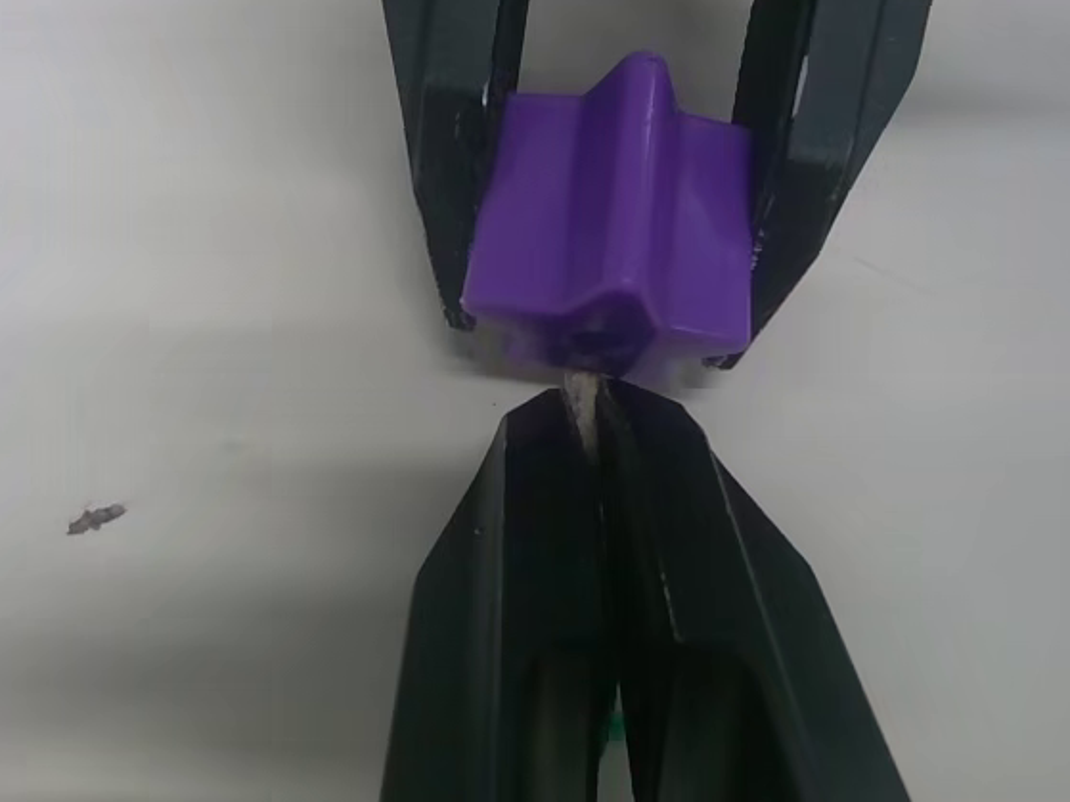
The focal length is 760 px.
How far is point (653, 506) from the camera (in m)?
0.07
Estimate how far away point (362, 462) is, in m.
0.10
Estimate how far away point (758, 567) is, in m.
0.06
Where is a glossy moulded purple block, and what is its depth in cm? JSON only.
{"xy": [607, 236], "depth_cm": 7.8}
